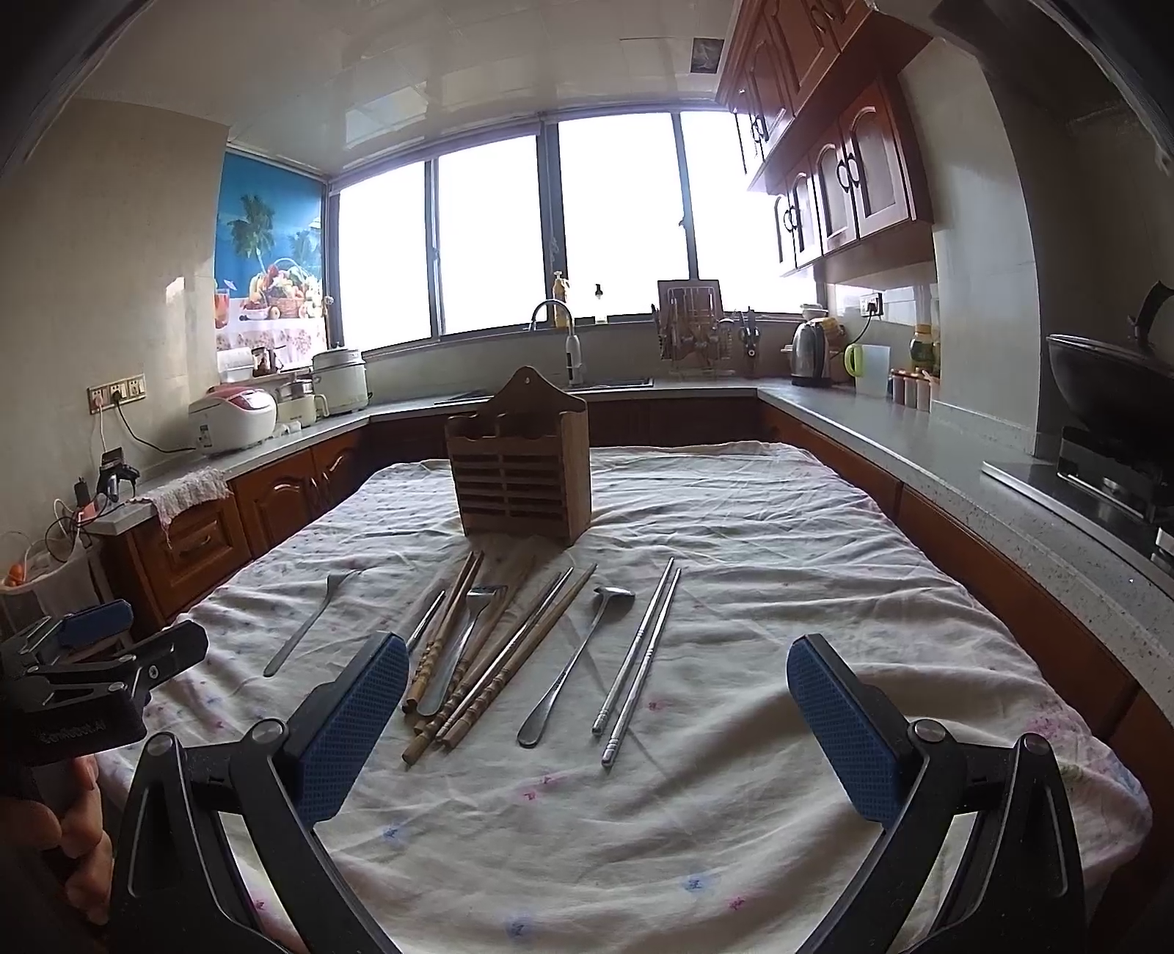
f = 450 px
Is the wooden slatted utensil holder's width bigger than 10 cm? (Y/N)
Y
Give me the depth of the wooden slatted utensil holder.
around 46.5 cm
